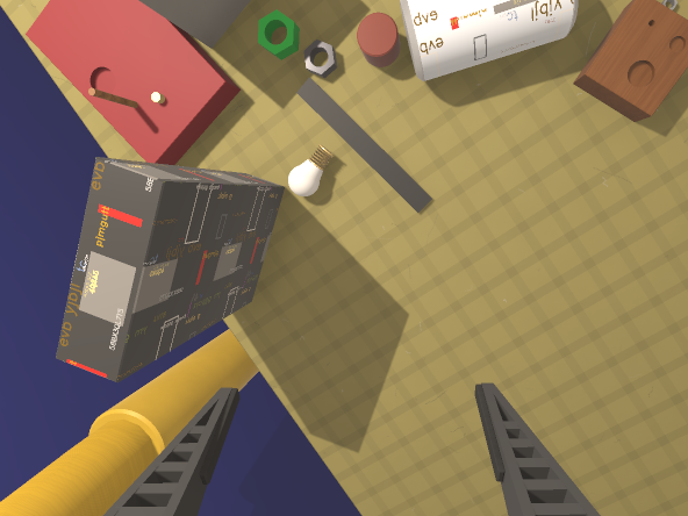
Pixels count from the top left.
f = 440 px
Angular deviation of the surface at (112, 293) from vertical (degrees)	90 degrees
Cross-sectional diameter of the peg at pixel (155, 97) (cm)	0.8 cm
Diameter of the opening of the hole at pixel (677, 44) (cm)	1.2 cm
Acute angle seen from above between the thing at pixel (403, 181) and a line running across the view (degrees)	44 degrees
